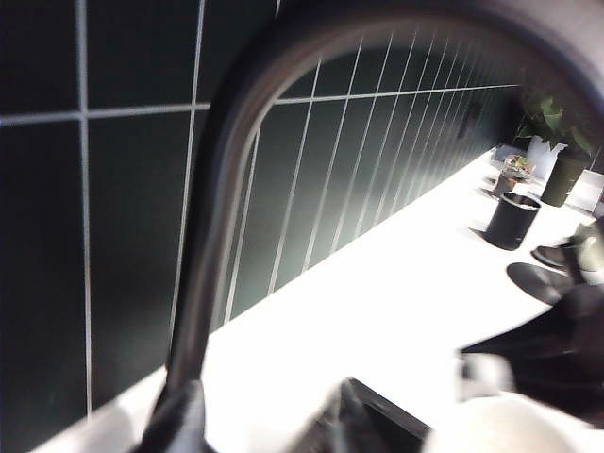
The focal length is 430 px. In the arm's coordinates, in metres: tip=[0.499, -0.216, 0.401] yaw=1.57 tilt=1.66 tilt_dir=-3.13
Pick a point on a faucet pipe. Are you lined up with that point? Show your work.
Faucet pipe: at (212, 236)
Spot straight below the gripper: below the picture
Gap right in the picture: about -0.039 m
Gap up in the picture: about 0.127 m
Picture right, in the arm's axes = (cos(yaw), sin(yaw)) = (cos(1.57), sin(1.57)) = (0.001, 1.000)
Picture up, in the arm's axes = (-sin(yaw), cos(yaw)) = (-1.000, 0.001)
Move = gap right * picture right + gap up * picture up = -0.039 * (0.001, 1.000) + 0.127 * (-1.000, 0.001) = (-0.127, -0.039) m
Target = tip + move = (0.499, -0.216) + (-0.127, -0.039) = (0.372, -0.255) m
Length of the move = sqrt((-0.127)^2 + (-0.039)^2) = 0.133 m
Lined up (within 0.02 m)? 0.133 >= 0.02, so no
